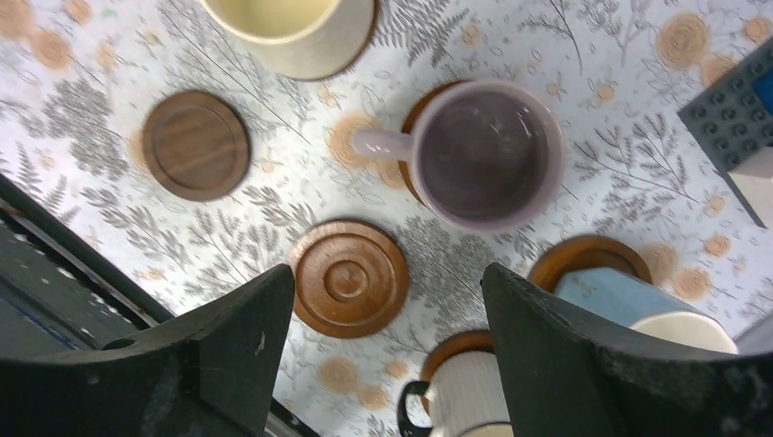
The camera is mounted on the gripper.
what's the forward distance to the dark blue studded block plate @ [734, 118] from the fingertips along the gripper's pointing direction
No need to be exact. 17 cm.
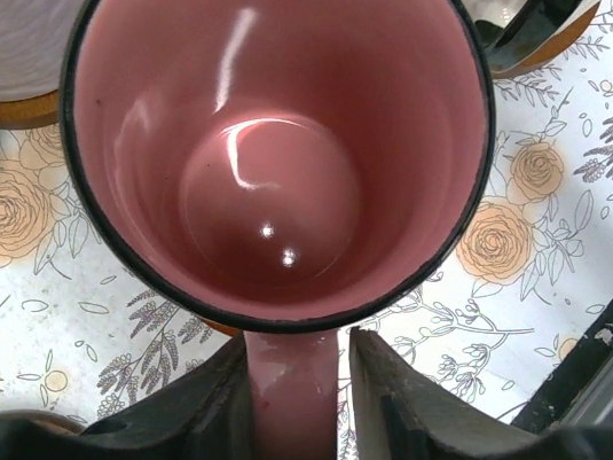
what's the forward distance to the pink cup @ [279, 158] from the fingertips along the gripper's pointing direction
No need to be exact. 3 cm.
